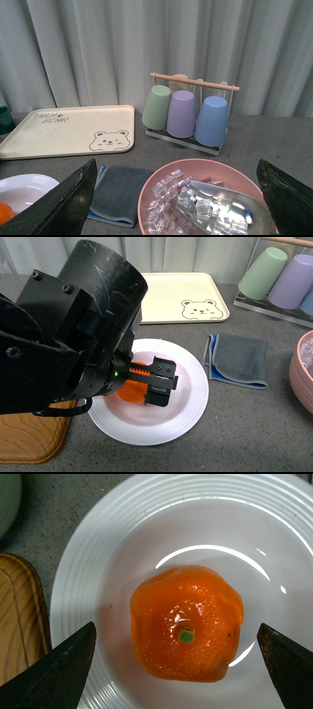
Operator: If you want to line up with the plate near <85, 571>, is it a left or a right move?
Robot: left
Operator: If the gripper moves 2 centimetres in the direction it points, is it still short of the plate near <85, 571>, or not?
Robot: yes
